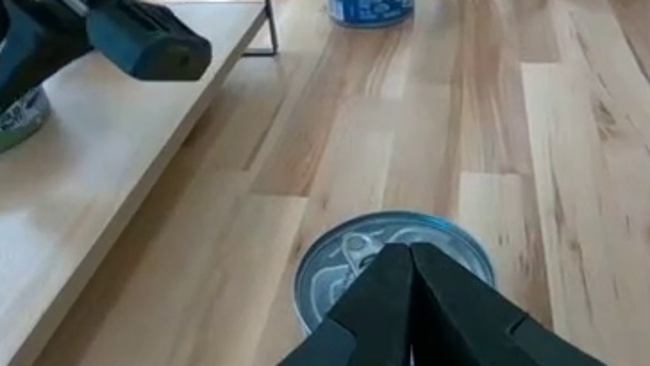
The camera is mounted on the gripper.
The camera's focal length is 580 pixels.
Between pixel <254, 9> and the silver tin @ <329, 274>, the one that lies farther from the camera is pixel <254, 9>.
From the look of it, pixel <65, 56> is 28.7 cm from the camera.
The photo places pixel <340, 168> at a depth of 36.3 cm.
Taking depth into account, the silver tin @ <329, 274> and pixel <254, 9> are 28.5 cm apart.
